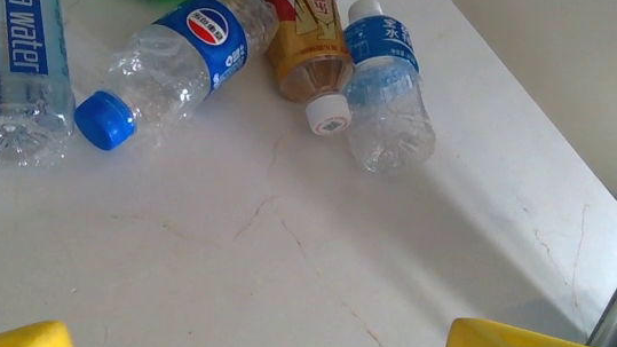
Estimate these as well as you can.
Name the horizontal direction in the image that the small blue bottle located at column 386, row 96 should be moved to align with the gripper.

left

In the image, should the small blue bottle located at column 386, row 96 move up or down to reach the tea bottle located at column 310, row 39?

up

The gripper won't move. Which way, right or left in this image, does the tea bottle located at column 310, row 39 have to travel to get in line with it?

left

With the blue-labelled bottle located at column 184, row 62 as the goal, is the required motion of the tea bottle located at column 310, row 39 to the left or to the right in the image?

left

